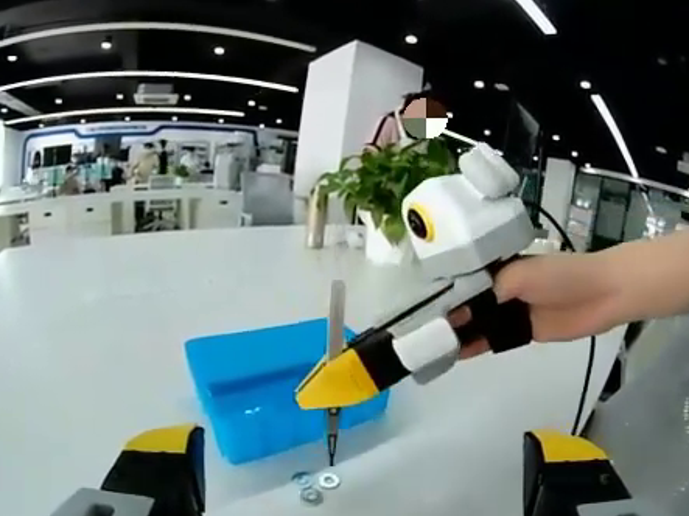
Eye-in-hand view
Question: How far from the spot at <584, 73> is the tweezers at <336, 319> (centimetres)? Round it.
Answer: 374

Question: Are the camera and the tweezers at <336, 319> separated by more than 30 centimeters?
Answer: no

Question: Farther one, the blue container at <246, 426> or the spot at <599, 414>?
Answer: spot at <599, 414>

